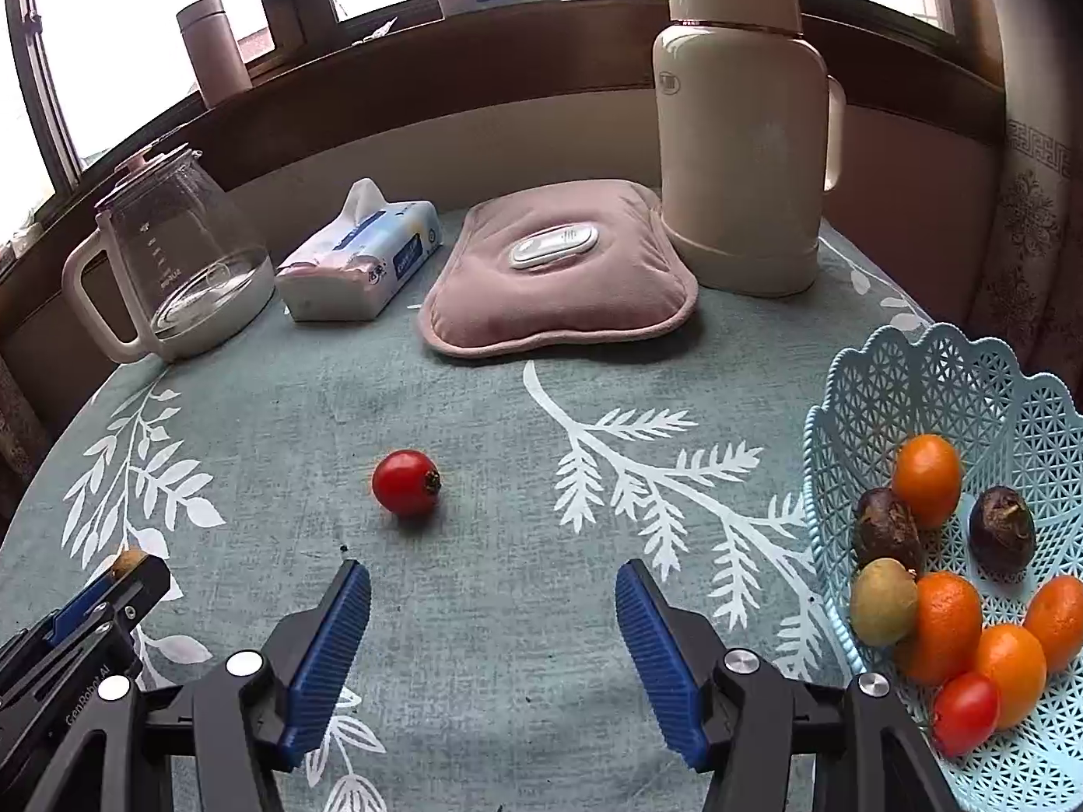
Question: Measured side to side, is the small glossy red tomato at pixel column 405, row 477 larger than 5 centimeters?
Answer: no

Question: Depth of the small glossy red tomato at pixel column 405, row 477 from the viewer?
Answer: 20.2 centimeters

